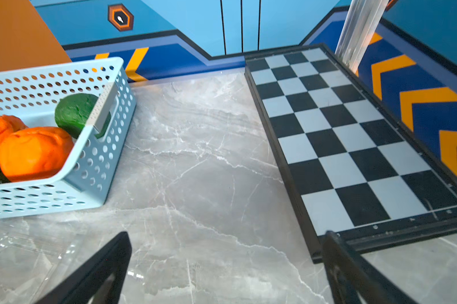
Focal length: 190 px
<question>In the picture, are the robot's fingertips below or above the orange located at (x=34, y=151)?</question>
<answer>below</answer>
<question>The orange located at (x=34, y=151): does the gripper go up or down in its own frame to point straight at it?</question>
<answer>down</answer>
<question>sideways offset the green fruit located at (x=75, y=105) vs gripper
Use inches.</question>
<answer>left by 8.9 in</answer>
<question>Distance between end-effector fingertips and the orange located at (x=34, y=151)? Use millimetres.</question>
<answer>276 mm</answer>
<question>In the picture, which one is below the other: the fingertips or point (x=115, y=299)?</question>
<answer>point (x=115, y=299)</answer>
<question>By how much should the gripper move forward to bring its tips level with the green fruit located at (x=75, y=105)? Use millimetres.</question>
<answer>209 mm</answer>
